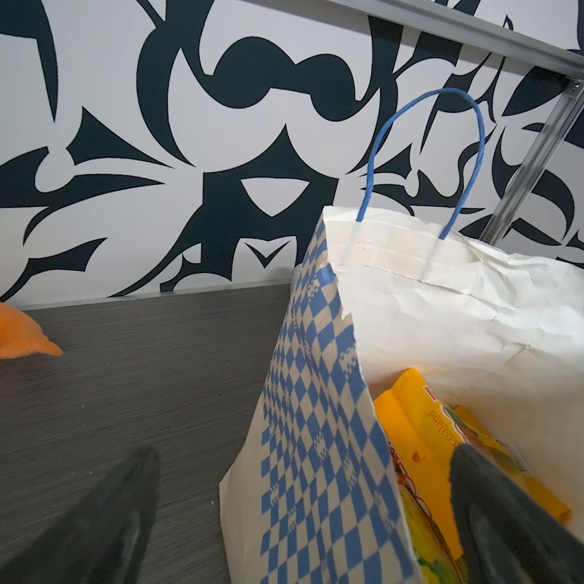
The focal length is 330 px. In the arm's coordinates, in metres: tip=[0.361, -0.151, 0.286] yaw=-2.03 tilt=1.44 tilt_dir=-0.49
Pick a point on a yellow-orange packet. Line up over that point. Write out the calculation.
Yellow-orange packet: pixel (413, 444)
Where the gripper would land: below the image
Gap right in the image ~ 0.136 m
Gap up in the image ~ 0.111 m
Image right, in the arm's axes = (cos(yaw), sin(yaw)) = (cos(-2.03), sin(-2.03)) = (-0.443, -0.896)
Image up, in the arm's axes = (-sin(yaw), cos(yaw)) = (0.896, -0.443)
Move = gap right * image right + gap up * image up = 0.136 * (-0.443, -0.896) + 0.111 * (0.896, -0.443) = (0.039, -0.171) m
Goal = tip + move = (0.361, -0.151) + (0.039, -0.171) = (0.400, -0.322) m
Distance to move = sqrt(0.039**2 + (-0.171)**2) = 0.175 m
Already lined up (within 0.02 m)? 0.175 >= 0.02, so no
